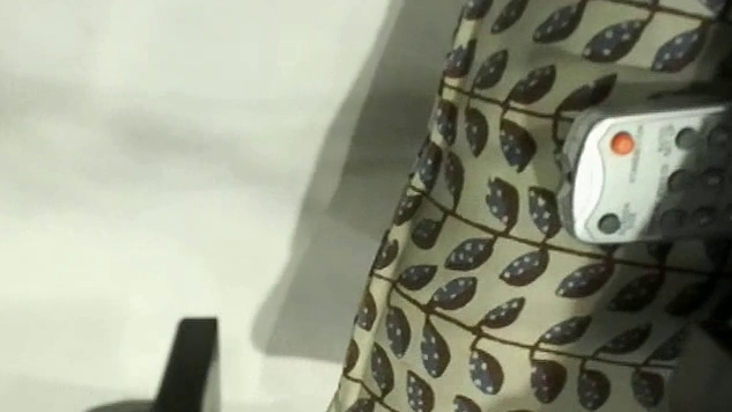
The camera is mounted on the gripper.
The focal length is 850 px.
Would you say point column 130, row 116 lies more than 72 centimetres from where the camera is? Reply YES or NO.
NO.

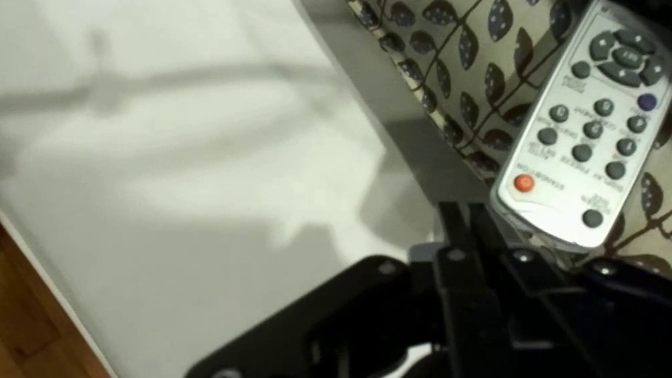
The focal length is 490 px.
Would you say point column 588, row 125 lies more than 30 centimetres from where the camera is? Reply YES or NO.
NO.

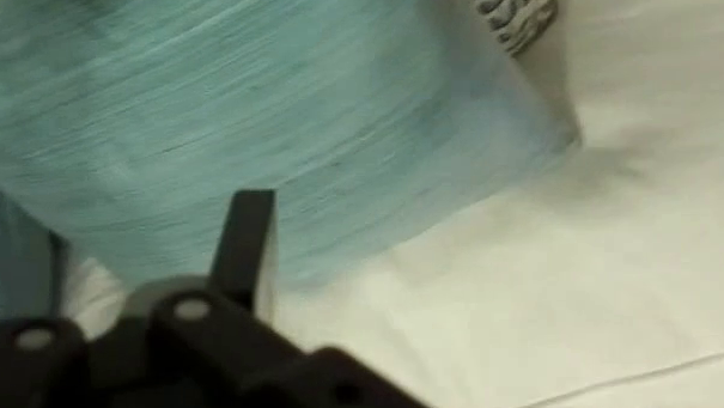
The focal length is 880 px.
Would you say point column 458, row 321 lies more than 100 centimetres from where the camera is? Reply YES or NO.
NO.

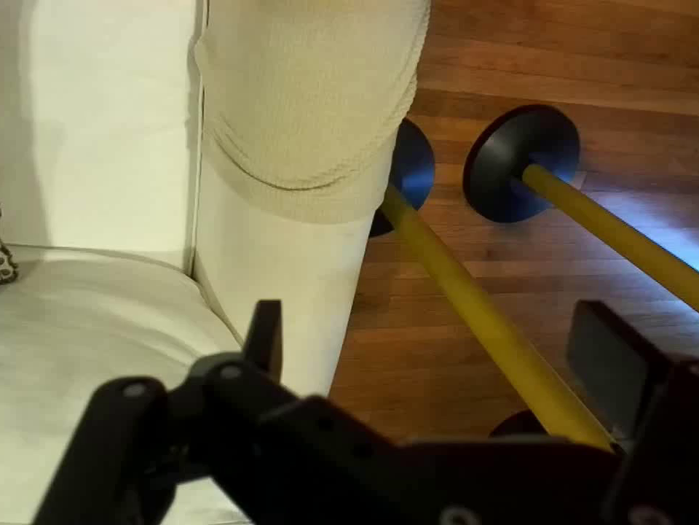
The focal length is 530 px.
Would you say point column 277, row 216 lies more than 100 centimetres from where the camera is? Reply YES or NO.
NO.

